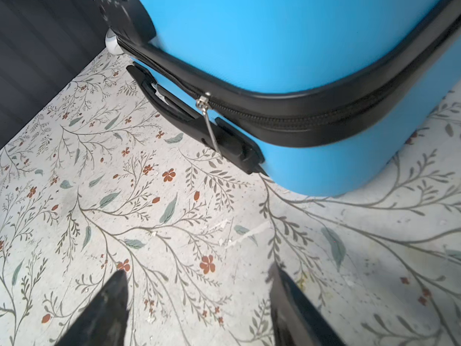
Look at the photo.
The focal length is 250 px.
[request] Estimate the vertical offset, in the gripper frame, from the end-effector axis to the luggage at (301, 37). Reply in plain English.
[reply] The up/down move of the end effector in its own frame that lines it up with the luggage at (301, 37) is 79mm up.
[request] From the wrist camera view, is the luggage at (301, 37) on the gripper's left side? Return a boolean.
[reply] False
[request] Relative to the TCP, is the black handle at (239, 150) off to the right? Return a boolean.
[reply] True
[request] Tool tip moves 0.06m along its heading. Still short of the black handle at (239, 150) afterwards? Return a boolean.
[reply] True
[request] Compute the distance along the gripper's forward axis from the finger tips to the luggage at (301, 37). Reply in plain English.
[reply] Along the tool axis, the luggage at (301, 37) sits beyond the tool tip by 30mm.
